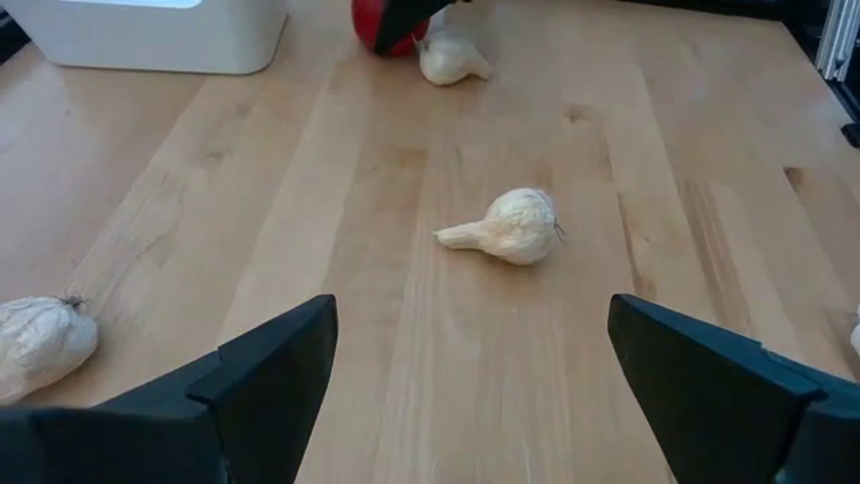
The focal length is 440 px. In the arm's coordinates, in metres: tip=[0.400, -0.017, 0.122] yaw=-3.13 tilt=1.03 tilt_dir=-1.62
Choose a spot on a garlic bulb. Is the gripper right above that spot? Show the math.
Garlic bulb: pixel (512, 225)
Going straight down, the gripper lands at: (432, 451)
Gap right in the image ≈ 0.041 m
Gap up in the image ≈ 0.110 m
Image right, in the arm's axes = (cos(yaw), sin(yaw)) = (cos(-3.13), sin(-3.13)) = (-1.000, -0.012)
Image up, in the arm's axes = (-sin(yaw), cos(yaw)) = (0.012, -1.000)
Move = gap right · image right + gap up · image up = 0.041 · (-1.000, -0.012) + 0.110 · (0.012, -1.000) = (-0.040, -0.110) m
Target = tip + move = (0.400, -0.017) + (-0.040, -0.110) = (0.360, -0.127) m
Distance to move = √((-0.040)² + (-0.110)²) = 0.117 m
Lined up (within 0.02 m)? 0.117 ≥ 0.02, so no
